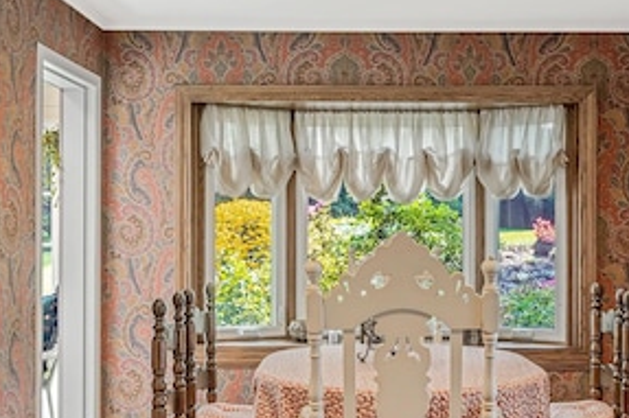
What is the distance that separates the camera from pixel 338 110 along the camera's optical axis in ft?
19.8

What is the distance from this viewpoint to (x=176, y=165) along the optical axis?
583 cm

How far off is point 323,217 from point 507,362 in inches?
99.0

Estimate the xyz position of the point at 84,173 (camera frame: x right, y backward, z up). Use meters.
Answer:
(-1.27, -5.68, 0.19)

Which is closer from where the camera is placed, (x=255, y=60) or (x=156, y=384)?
(x=156, y=384)

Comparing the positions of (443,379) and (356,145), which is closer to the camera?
(443,379)

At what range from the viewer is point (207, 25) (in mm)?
5739

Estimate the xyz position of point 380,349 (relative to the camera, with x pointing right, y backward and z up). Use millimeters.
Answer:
(184, -2752, -390)

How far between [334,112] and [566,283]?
1734 millimetres

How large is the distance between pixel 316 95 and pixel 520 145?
126 centimetres

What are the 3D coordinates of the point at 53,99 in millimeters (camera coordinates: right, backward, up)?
(-1780, -7049, 751)

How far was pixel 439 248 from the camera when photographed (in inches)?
239

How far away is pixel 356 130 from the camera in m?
6.04

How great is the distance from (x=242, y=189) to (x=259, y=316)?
0.79 metres

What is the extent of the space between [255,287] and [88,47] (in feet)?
5.58

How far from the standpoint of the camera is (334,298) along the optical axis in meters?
2.73

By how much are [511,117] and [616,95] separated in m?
0.63

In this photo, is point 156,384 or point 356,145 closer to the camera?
point 156,384

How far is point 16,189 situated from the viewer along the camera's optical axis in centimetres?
453

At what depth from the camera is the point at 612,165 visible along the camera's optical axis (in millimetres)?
5670

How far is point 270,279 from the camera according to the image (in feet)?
20.1
